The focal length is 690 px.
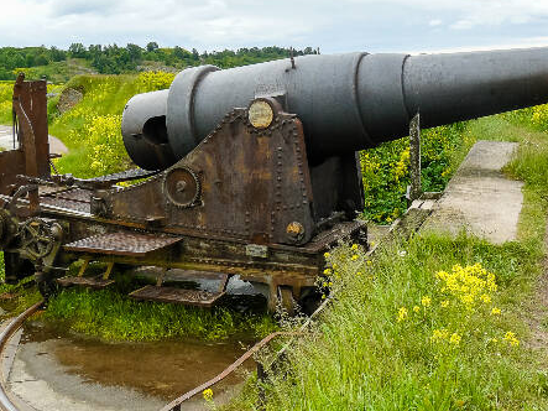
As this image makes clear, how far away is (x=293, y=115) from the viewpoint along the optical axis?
5155 mm

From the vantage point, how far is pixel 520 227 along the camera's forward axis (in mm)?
5983

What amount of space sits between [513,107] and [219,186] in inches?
94.0

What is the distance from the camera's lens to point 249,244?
5.51 metres

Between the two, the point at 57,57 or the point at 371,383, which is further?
the point at 57,57

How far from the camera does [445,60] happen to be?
17.4ft

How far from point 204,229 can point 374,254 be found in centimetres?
144

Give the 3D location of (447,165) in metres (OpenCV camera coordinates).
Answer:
(2.54, -0.59, 9.98)

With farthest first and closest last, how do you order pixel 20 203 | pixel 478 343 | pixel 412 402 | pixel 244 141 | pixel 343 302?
pixel 20 203, pixel 244 141, pixel 343 302, pixel 478 343, pixel 412 402

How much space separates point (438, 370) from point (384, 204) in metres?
6.33

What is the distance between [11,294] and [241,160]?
3649 mm

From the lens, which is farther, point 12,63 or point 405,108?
point 12,63

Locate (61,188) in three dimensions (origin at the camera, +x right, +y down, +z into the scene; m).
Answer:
(-2.22, -0.17, 7.22)

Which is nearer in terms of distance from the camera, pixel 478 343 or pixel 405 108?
pixel 478 343

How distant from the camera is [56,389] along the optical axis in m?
5.13

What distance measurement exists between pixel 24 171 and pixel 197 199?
290cm

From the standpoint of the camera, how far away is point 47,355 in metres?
5.81

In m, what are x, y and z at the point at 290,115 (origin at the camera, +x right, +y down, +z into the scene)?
(0.12, -0.67, 5.15)

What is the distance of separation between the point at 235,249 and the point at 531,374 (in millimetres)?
2724

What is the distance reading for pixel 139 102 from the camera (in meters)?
6.54

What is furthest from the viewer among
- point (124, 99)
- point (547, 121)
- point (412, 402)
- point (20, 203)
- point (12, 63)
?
point (12, 63)

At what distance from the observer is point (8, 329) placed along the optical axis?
629cm

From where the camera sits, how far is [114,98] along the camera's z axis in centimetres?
2155
